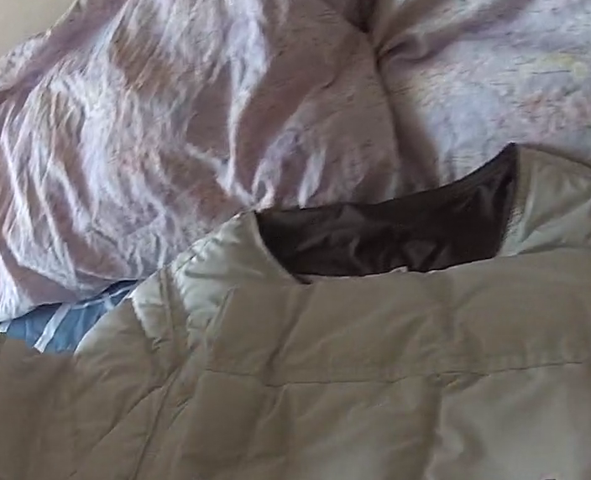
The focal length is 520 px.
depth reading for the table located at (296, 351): No table in this image
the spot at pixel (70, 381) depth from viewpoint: 38.7 cm
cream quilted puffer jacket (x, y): (462, 418)
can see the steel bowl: No
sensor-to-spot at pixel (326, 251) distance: 36.0 cm
